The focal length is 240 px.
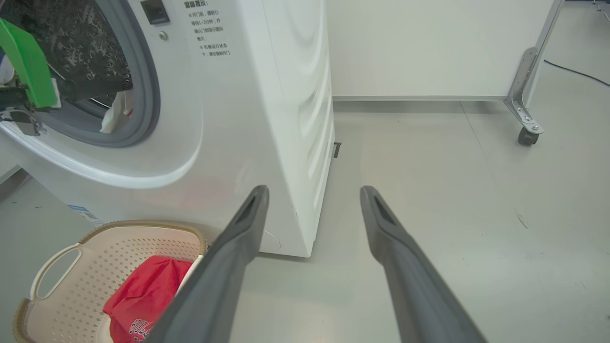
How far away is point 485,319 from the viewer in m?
0.396

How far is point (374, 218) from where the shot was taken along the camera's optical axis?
0.098 meters

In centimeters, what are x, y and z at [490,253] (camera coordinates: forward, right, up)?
(48.2, 39.8, -14.9)

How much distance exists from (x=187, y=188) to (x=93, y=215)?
13.88 inches

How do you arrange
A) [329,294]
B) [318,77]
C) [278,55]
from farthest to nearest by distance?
1. [318,77]
2. [329,294]
3. [278,55]

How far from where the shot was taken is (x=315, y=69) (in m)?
0.490

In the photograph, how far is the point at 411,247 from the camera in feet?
0.265

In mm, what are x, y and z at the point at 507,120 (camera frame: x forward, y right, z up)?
(793, 716, 222)

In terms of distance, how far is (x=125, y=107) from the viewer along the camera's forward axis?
0.348 meters

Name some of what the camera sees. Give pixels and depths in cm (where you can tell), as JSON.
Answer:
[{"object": "caster wheel", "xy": [526, 137], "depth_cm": 67.3}, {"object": "washing machine", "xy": [267, 95], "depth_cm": 25.8}, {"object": "cable", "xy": [572, 70]}]

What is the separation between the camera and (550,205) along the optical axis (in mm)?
540

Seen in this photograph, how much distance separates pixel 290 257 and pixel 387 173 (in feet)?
1.250

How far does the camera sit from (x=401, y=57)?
733 millimetres

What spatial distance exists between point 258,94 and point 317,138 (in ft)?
0.964

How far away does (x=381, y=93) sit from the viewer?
823mm

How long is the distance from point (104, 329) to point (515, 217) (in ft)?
3.063

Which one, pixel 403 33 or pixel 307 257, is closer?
pixel 307 257

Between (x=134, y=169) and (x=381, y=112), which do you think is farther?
(x=381, y=112)
